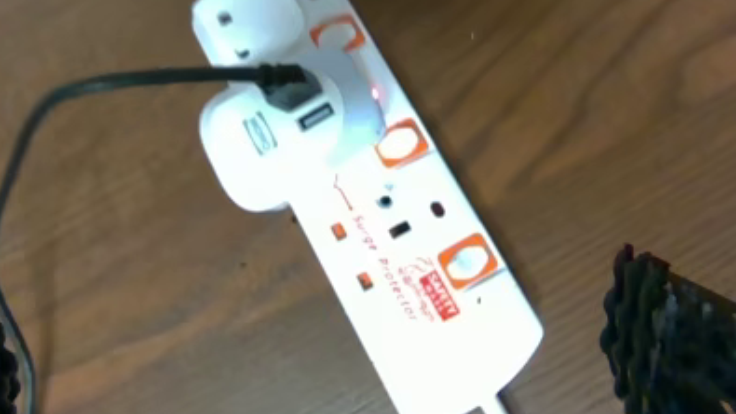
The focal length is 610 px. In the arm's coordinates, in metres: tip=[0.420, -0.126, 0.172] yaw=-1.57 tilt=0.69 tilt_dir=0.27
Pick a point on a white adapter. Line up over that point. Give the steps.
White adapter: at (336, 157)
Spot straight below the gripper: (368, 293)
Gap right in the image ~ -0.009 m
Gap up in the image ~ 0.050 m
Image right, in the arm's axes = (cos(yaw), sin(yaw)) = (cos(-1.57), sin(-1.57)) = (0.001, -1.000)
Image up, in the arm's axes = (-sin(yaw), cos(yaw)) = (1.000, 0.001)
Move = gap right * image right + gap up * image up = -0.009 * (0.001, -1.000) + 0.050 * (1.000, 0.001) = (0.050, 0.009) m
Goal = tip + move = (0.420, -0.126) + (0.050, 0.009) = (0.470, -0.117) m
Distance to move = sqrt(0.050**2 + 0.009**2) = 0.051 m
Lined up already (within 0.02 m)? 0.051 >= 0.02, so no
